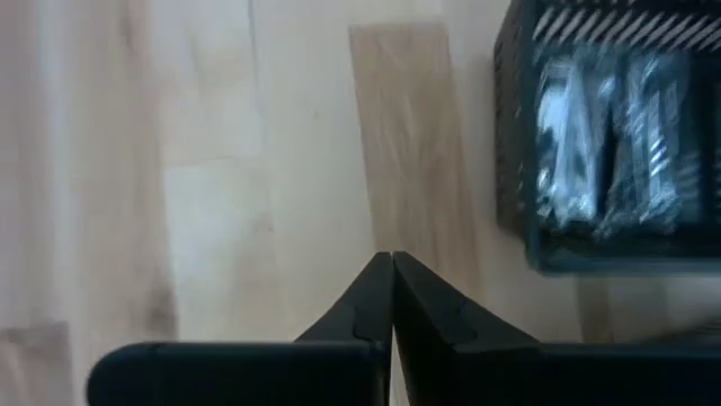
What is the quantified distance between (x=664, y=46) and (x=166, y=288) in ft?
0.797

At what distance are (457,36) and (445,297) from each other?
0.144 meters

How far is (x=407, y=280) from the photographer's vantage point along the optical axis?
83 mm

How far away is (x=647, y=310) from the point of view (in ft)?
0.558

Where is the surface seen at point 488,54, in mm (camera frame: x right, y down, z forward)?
(60, -73, 174)

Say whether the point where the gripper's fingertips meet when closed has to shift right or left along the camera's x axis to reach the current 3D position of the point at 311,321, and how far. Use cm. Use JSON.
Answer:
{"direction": "left", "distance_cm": 3.3}

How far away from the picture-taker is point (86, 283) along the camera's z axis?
0.506 feet

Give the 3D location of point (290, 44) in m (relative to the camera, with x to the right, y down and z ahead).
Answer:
(-0.034, -0.075, 0.168)

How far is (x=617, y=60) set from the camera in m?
0.161

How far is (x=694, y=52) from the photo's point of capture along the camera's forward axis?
0.540 feet

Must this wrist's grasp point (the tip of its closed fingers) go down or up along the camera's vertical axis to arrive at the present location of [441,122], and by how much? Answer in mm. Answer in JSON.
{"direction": "up", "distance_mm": 58}

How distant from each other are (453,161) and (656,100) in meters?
0.095

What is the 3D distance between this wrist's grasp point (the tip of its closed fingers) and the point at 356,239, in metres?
0.056

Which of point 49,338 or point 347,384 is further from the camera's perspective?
point 49,338

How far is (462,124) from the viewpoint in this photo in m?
0.171

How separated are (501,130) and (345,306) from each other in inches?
4.83

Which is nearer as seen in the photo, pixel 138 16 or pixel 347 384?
pixel 347 384

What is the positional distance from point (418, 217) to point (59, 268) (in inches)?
6.18

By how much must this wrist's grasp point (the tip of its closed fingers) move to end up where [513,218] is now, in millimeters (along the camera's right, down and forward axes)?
(50, -14, 35)

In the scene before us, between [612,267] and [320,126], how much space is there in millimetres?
125

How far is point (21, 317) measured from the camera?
0.151 meters

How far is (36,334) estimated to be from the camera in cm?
15.1

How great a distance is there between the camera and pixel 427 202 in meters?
0.167

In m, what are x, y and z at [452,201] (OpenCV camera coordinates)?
(0.041, -0.002, 0.168)

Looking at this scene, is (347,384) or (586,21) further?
(586,21)
